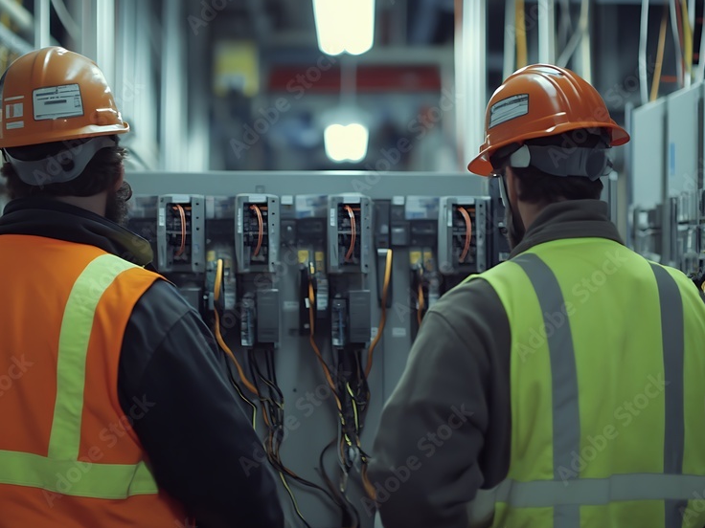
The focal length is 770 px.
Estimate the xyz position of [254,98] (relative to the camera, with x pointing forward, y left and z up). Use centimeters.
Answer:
(891, 113, 192)

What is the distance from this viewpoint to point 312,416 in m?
2.92

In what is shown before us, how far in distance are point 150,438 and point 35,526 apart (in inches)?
9.6

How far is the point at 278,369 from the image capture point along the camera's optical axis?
292 cm

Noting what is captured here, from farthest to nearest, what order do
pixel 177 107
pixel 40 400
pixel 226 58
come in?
pixel 226 58, pixel 177 107, pixel 40 400

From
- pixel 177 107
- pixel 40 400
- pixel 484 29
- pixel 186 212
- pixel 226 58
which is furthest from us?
pixel 226 58

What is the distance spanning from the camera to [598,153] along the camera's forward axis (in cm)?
166

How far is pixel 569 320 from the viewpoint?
1.48m

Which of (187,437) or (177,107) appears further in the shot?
(177,107)

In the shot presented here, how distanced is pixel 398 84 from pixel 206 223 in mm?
6546

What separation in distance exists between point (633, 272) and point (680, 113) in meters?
1.75

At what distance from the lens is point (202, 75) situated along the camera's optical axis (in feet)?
27.4

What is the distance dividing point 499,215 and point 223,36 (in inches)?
251

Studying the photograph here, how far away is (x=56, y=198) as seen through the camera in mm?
1584

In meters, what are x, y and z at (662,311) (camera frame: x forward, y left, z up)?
(1.54, -0.61, -0.09)

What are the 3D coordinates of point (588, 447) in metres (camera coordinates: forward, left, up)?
(1.46, -0.44, -0.34)

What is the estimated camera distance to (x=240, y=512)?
1.47m

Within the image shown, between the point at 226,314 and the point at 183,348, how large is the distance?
145cm

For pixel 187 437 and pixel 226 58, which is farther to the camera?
pixel 226 58

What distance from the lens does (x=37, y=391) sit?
1383 mm

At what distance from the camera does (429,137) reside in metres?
9.87

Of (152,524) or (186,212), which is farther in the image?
(186,212)

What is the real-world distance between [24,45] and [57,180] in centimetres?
250
